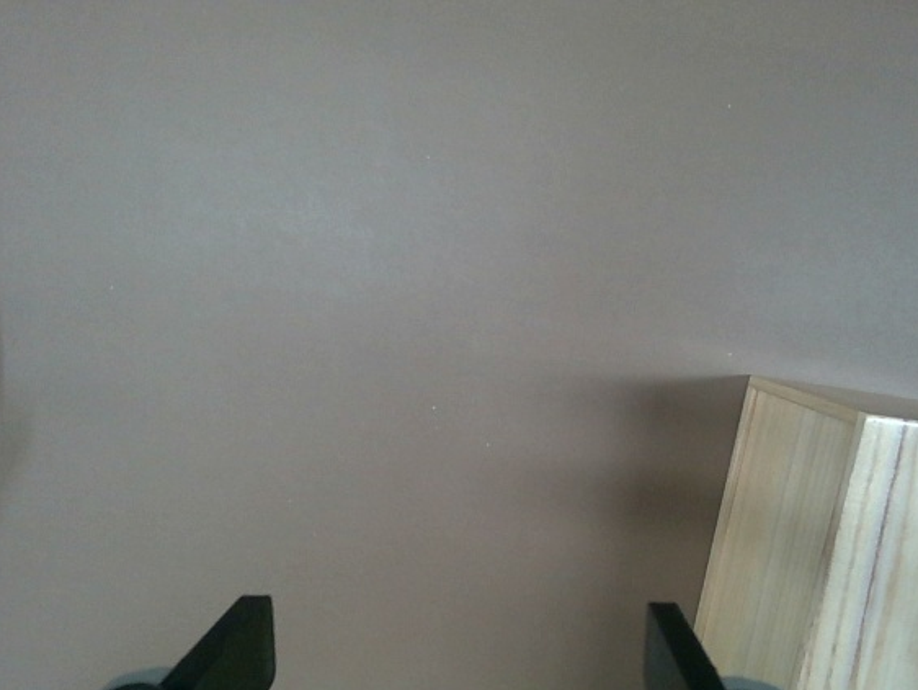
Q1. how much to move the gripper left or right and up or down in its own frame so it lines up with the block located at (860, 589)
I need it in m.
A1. 0.264 m right / 0.096 m down

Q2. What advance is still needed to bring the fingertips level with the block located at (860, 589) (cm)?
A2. 27.2 cm

